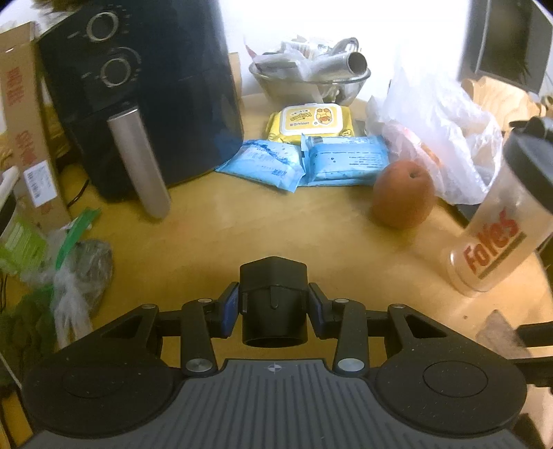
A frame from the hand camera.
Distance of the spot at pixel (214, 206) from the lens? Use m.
0.321m.
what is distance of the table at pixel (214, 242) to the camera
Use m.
0.286m.
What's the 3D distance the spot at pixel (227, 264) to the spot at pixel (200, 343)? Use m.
0.201m.
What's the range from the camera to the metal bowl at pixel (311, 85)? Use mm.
343mm.
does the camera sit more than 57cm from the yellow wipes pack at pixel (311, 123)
No.
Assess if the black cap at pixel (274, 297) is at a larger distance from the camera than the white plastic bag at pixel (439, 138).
No.
